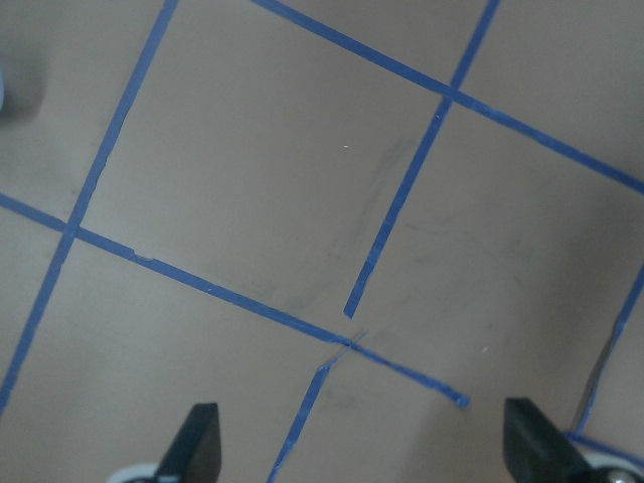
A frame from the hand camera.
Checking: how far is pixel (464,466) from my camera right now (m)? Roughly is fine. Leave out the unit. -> 0.46
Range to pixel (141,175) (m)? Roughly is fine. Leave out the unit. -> 0.42
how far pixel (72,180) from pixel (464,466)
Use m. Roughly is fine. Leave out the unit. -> 0.46
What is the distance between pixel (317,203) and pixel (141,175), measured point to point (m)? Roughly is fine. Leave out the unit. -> 0.16
